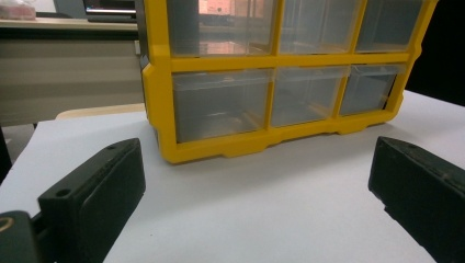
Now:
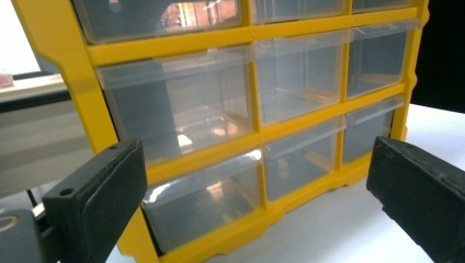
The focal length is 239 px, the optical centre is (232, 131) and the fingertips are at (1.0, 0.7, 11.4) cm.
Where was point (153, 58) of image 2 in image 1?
out of view
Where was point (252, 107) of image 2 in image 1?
[274, 36]
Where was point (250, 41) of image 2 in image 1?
out of view
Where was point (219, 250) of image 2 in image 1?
[223, 151]
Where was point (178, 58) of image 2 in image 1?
out of view
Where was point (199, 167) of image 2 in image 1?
[221, 69]
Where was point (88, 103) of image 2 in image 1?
out of view
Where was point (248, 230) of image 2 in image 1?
[249, 143]
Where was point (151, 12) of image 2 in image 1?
out of view
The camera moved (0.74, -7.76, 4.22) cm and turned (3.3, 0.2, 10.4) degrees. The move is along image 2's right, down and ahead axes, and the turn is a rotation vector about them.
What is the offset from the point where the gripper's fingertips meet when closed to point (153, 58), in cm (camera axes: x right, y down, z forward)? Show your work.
Same point in image 1: out of view, so can't triangulate
Depth: about 16.4 cm
Right of the camera = (x - centre x) * depth / focal length = (153 - 232) * 16.4 / 239 = -5.4 cm
Down from the camera = (y - centre y) * depth / focal length = (58 - 131) * 16.4 / 239 = -5.0 cm
Offset = (right, down, depth) - fingertips = (-5.4, -5.0, 16.4) - (1.0, 0.7, 11.4) = (-6.4, -5.7, 5.0) cm
If I closed now, would that point be between the fingertips? no
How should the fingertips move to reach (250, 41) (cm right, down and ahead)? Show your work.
Same point in image 1: out of view, so can't triangulate
Depth: about 19.4 cm
Right of the camera = (x - centre x) * depth / focal length = (250 - 232) * 19.4 / 239 = 1.5 cm
Down from the camera = (y - centre y) * depth / focal length = (41 - 131) * 19.4 / 239 = -7.3 cm
Offset = (right, down, depth) - fingertips = (1.5, -7.3, 19.4) - (1.0, 0.7, 11.4) = (0.5, -8.0, 8.0) cm
If I closed now, would that point be between the fingertips? no
